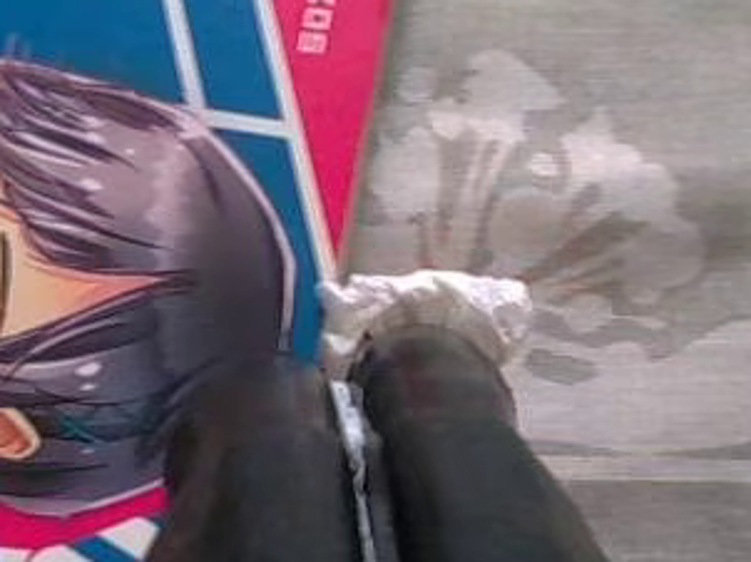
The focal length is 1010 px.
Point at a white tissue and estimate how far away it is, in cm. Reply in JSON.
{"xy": [486, 309], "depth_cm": 11.9}
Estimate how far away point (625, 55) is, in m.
0.13
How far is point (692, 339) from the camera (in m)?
0.13
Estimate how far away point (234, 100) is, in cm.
11.7
